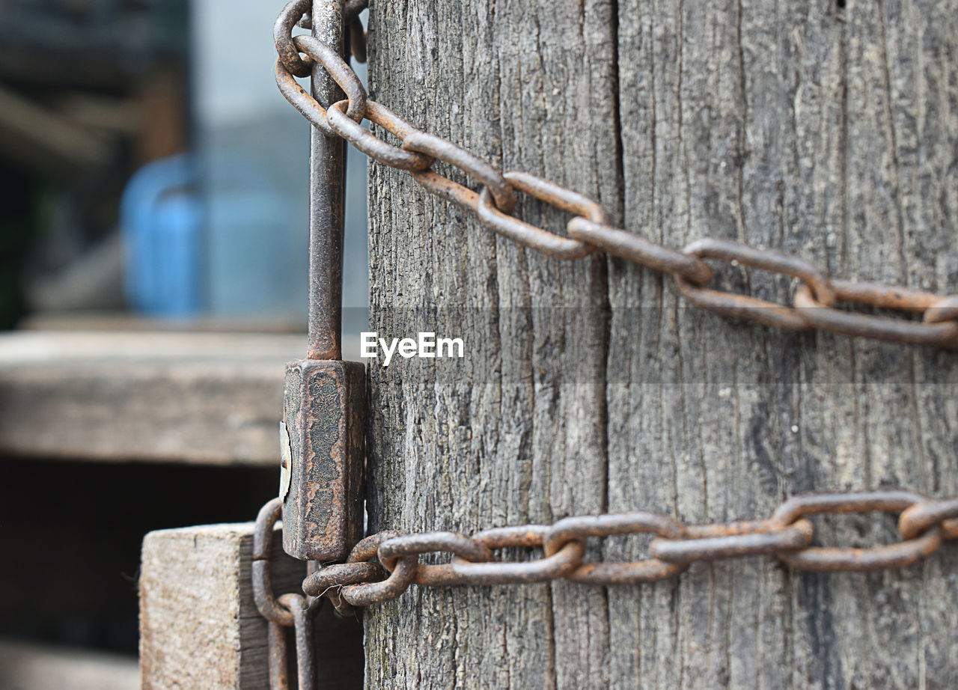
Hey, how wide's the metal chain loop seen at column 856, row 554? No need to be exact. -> 2 cm
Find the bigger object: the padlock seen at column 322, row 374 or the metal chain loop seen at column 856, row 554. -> the padlock
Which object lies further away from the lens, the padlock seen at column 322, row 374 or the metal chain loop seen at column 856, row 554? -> the padlock
